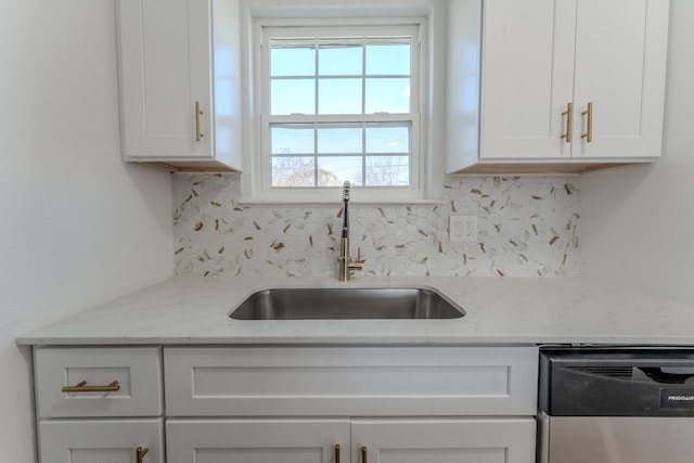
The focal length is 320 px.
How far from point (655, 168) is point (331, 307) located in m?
1.37

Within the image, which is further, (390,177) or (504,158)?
(390,177)

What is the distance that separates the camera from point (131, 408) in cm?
83

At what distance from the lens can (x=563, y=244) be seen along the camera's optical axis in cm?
155

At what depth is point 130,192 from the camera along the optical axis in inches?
48.6

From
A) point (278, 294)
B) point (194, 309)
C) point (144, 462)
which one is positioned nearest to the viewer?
point (144, 462)

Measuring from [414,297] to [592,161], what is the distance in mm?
860

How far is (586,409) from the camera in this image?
815 mm

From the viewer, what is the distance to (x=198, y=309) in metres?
1.04

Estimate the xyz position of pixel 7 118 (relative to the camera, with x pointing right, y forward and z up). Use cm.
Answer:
(-84, 79, 28)

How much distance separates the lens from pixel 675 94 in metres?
1.13

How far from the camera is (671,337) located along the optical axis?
82 cm

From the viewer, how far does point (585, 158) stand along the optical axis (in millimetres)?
1178

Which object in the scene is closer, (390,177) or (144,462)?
(144,462)

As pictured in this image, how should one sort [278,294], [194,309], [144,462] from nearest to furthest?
1. [144,462]
2. [194,309]
3. [278,294]

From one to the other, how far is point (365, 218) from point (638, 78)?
1.15 m

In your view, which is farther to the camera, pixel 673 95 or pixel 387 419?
pixel 673 95

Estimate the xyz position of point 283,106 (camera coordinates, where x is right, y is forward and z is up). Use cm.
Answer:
(-32, 163, 64)

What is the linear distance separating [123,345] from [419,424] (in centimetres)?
80

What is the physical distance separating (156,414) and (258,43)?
1.58 meters

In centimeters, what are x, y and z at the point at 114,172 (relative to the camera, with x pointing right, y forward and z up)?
(-83, 115, 21)

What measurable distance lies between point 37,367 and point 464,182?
1.65 metres

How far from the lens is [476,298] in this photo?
1.18 meters
